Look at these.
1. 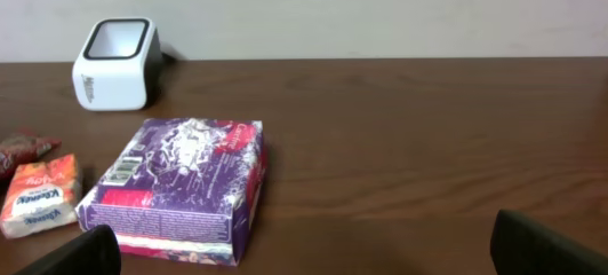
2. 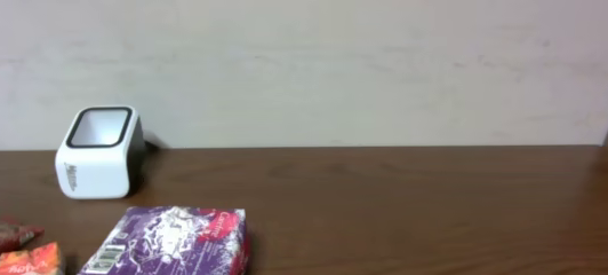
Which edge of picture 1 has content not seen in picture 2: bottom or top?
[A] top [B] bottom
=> [B]
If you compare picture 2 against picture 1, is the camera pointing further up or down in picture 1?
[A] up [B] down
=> [B]
